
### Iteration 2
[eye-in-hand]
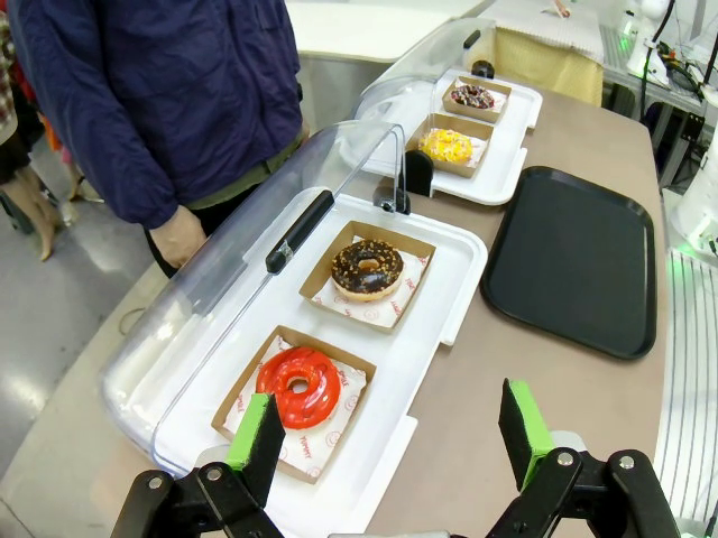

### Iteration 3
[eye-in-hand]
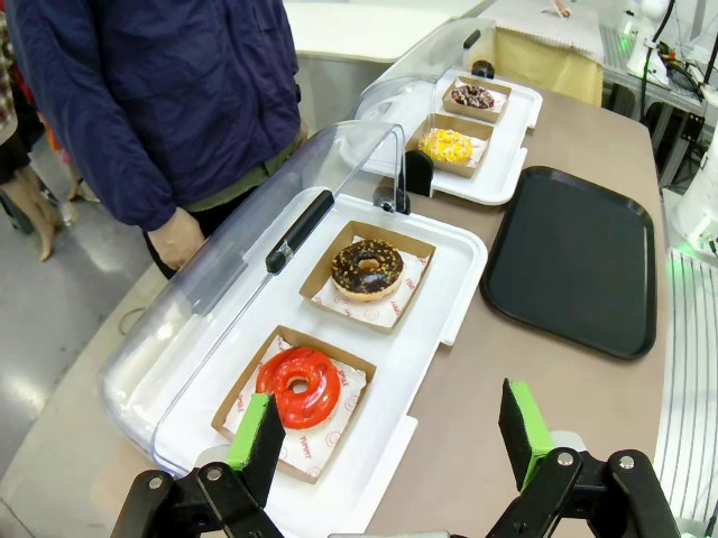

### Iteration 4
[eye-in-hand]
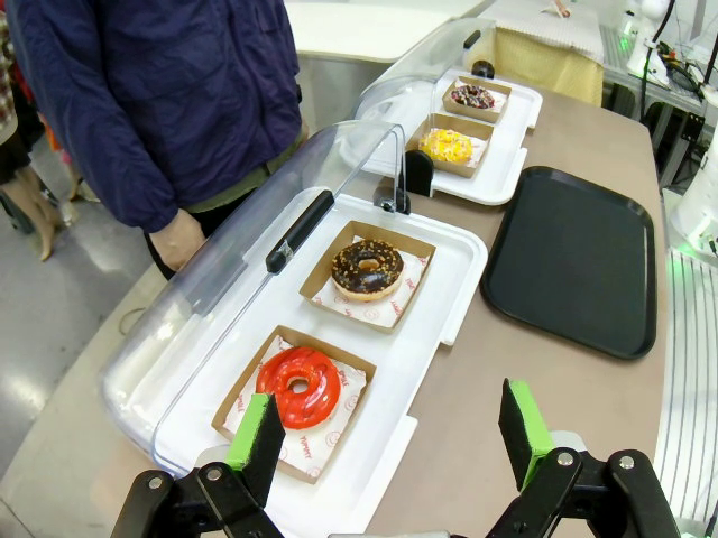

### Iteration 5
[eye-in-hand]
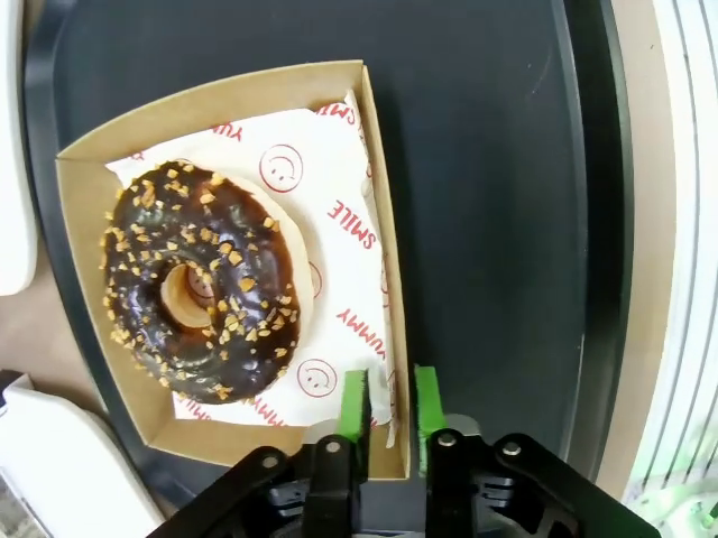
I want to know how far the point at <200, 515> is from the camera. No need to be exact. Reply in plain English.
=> 8cm.
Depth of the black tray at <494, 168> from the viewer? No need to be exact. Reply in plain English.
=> It's about 14cm away.
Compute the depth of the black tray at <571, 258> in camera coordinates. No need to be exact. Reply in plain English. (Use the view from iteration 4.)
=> Looks like 55cm.
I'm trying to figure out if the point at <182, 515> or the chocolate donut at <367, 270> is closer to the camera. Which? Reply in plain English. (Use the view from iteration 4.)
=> The point at <182, 515> is in front.
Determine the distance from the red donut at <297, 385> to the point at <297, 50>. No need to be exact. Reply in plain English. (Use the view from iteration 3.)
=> About 107cm apart.
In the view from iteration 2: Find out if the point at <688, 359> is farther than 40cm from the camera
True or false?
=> True.
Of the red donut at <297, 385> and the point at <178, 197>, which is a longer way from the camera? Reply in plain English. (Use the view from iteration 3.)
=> I think the point at <178, 197>.
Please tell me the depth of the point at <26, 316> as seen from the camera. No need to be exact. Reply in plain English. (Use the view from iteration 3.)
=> Roughly 164cm.
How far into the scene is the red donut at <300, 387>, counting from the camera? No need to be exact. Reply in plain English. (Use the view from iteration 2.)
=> It's about 43cm away.
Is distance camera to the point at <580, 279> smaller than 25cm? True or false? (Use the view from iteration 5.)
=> True.
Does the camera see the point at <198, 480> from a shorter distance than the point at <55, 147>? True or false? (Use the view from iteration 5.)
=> False.
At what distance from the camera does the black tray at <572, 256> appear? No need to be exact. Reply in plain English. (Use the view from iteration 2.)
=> Maybe 56cm.
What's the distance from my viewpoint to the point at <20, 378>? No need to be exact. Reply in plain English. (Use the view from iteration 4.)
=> Depth: 141cm.
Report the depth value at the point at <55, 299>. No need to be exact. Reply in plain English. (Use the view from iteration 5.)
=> Around 20cm.
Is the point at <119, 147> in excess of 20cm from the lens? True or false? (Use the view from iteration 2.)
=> True.
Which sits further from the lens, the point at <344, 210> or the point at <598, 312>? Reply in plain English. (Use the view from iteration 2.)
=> the point at <344, 210>
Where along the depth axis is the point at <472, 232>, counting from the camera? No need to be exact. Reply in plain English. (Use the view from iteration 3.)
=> It's 59cm away.
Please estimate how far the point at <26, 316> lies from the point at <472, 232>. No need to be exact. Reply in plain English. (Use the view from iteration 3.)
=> Just about 221cm.
